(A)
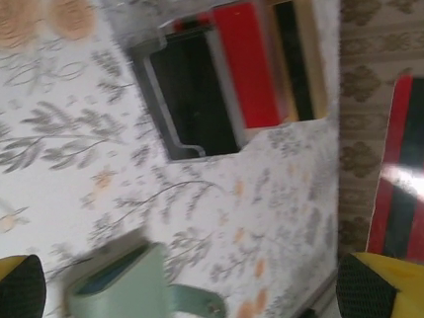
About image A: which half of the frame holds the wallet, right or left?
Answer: Left.
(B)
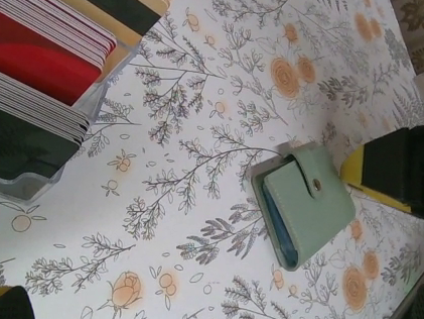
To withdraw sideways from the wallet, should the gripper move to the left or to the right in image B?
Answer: Left.
